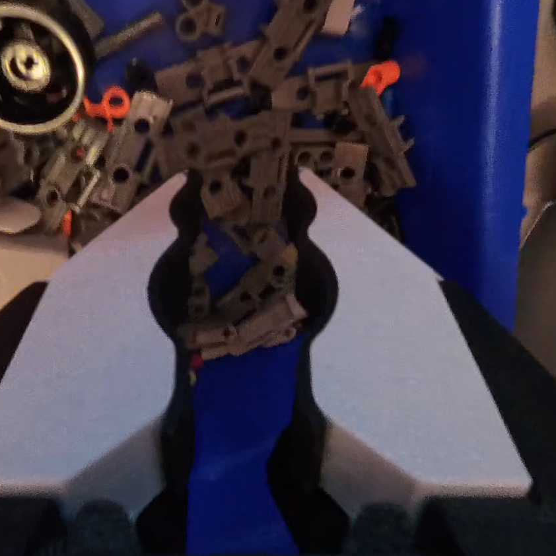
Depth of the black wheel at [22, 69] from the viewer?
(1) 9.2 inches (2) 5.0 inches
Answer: 2
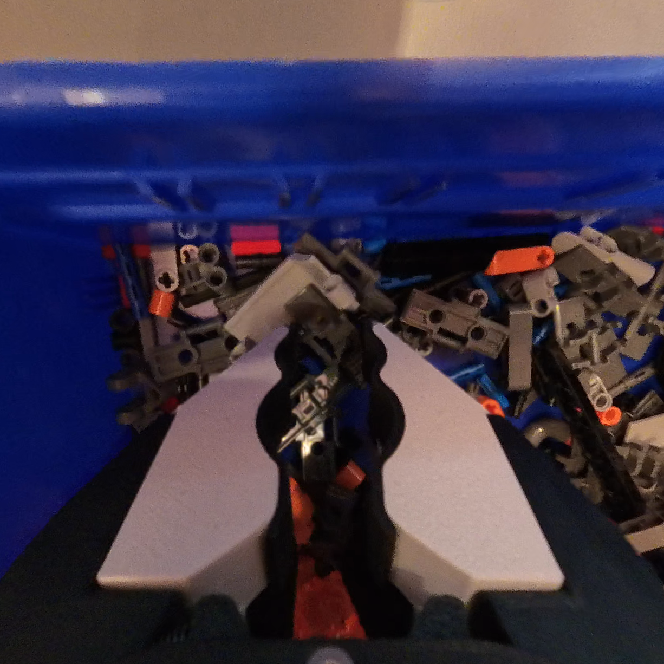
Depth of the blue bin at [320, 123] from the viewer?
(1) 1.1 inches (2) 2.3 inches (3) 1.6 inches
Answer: 2
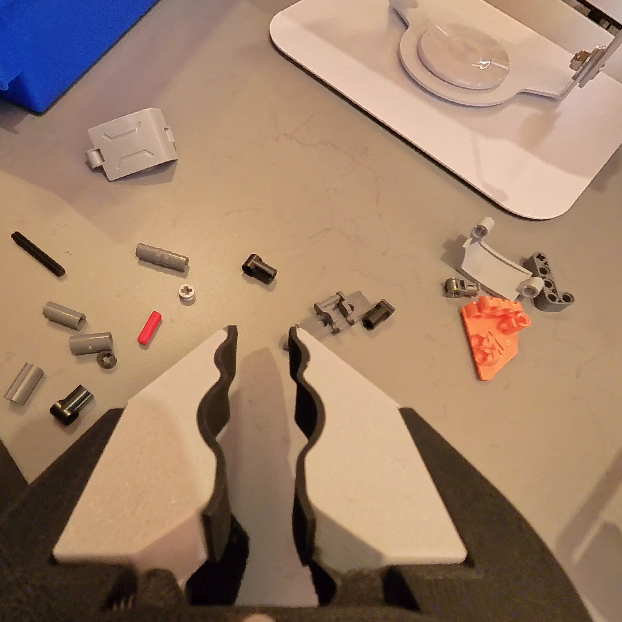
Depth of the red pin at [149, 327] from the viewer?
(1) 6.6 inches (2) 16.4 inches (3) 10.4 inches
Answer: 1
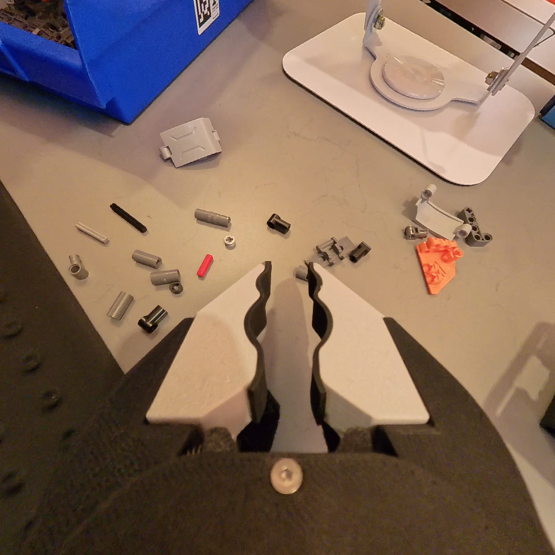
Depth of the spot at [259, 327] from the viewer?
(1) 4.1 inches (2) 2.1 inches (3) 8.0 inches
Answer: 1
